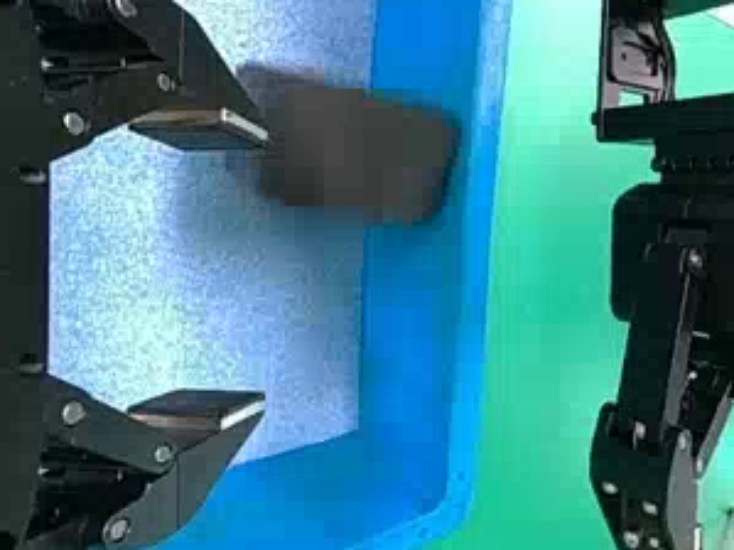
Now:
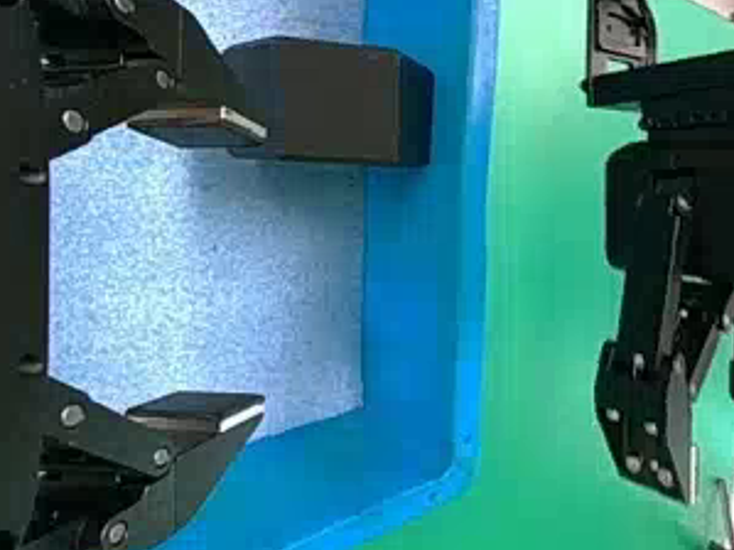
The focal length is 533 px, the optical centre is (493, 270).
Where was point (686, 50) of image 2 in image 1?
[710, 69]
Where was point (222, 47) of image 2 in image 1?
[226, 57]
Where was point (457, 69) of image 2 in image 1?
[464, 89]
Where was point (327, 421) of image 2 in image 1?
[318, 445]
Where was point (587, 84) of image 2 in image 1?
[598, 117]
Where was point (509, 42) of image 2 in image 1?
[525, 59]
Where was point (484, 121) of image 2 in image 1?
[490, 143]
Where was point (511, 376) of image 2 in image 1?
[517, 401]
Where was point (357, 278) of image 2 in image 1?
[358, 298]
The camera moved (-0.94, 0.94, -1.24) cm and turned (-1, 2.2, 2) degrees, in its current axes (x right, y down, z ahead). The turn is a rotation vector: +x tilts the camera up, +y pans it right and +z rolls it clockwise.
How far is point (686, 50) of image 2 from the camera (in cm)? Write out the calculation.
Match in image 1: (710, 69)
Lens distortion: small
With the camera's turn undone = (710, 69) rotated by (1, -2.2, -2) degrees = (681, 54)
Parallax in x = 681 - 686 = -5 px, too small to triangulate
Depth ≈ 56.9 cm
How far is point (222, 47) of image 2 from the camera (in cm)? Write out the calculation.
Match in image 1: (226, 57)
Lens distortion: small
With the camera's turn undone = (226, 57) rotated by (1, -2.2, -2) degrees = (190, 52)
Parallax in x = 190 - 222 = -32 px
Pixels from centre = 190 - 493 = -303 px
Depth = (focal length × move right - pixels from centre × move ahead) / parallax = (533 × (-0.94) - (-303) × (-1.24)) / (-32) = (-501.02 - 375.72) / (-32) = -876.74 / (-32) = 27.4 cm
